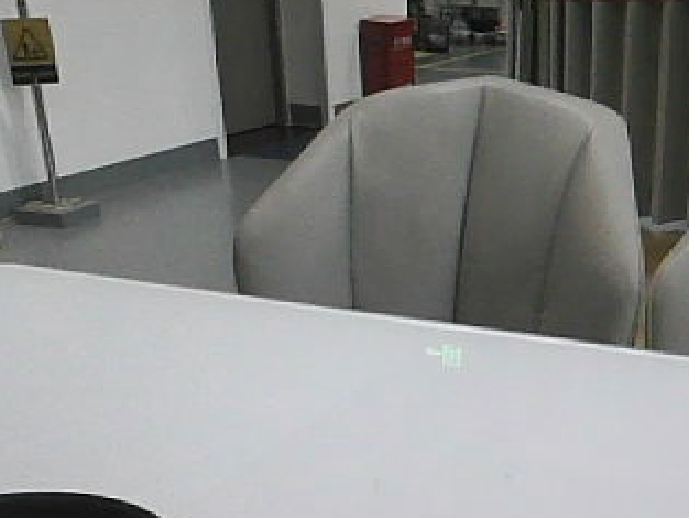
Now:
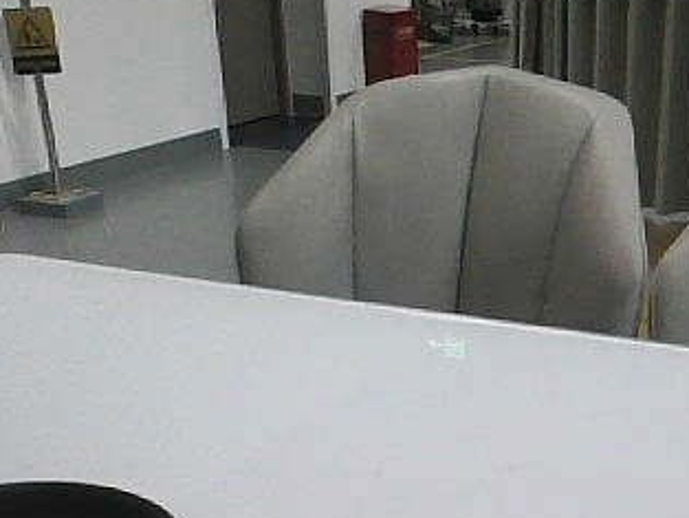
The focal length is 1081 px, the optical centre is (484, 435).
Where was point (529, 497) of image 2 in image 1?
[527, 505]
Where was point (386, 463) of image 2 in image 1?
[384, 472]
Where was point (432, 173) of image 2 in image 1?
[429, 182]
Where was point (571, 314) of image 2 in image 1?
[568, 322]
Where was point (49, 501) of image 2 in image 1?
[47, 510]
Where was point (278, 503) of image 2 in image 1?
[276, 512]
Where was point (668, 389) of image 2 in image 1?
[665, 397]
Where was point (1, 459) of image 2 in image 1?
out of view
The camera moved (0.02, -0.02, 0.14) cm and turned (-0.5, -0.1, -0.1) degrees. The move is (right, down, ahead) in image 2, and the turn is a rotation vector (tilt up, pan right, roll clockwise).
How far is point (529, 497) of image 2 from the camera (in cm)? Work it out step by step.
In image 1: (527, 505)
Lens distortion: small
Corrected for the turn = (527, 505) rotated by (0.5, 0.1, 0.1) degrees = (529, 496)
Disparity in y = 496 − 497 = -1 px, too small to triangulate
Estimated depth ≈ 67.7 cm
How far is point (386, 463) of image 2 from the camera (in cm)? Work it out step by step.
In image 1: (384, 472)
Lens distortion: small
Corrected for the turn = (384, 472) rotated by (0.5, 0.1, 0.1) degrees = (386, 462)
Disparity in y = 462 − 463 = -1 px, too small to triangulate
Estimated depth ≈ 71.8 cm
